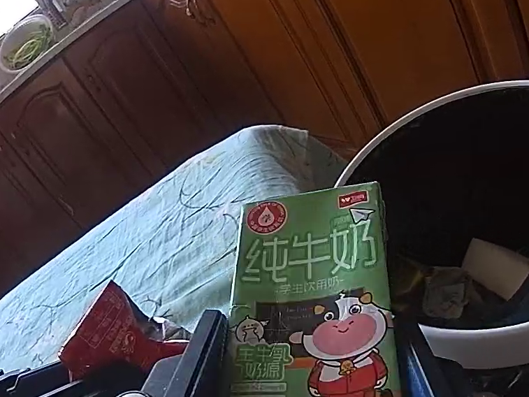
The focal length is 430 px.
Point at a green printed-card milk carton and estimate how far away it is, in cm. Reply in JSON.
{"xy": [309, 378], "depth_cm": 9.8}
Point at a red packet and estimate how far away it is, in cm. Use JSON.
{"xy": [111, 330], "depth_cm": 17.2}
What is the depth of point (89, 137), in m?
1.418
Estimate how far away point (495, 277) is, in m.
0.287
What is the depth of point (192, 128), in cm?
162.5
